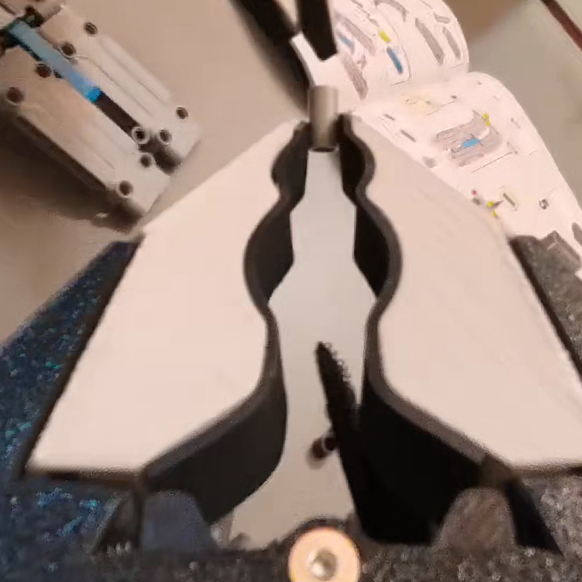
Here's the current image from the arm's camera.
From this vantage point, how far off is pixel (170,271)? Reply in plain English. The z-distance from the camera to pixel (170,271) is 3.6 in.
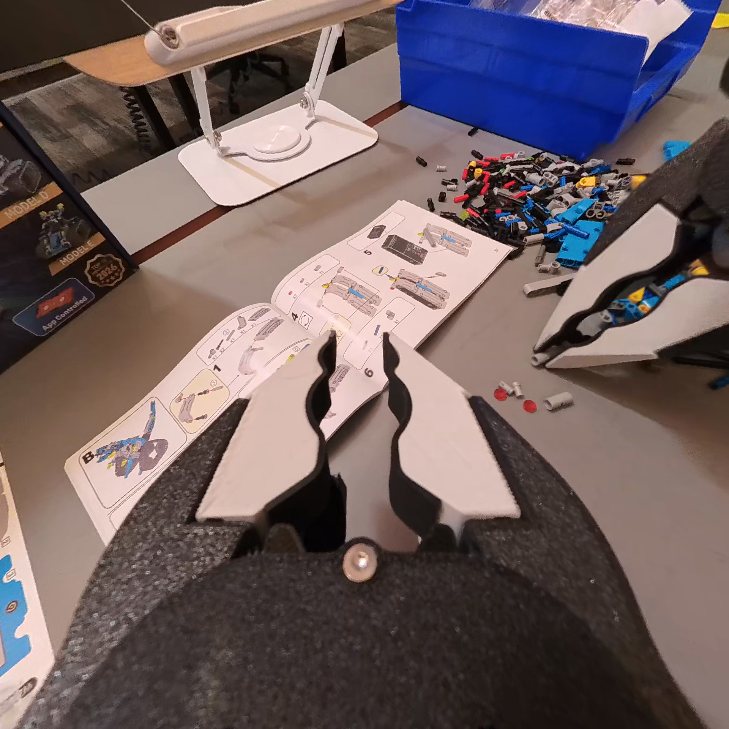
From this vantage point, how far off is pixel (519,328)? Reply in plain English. The z-distance from the camera to pixel (519,328) is 9.4 in.
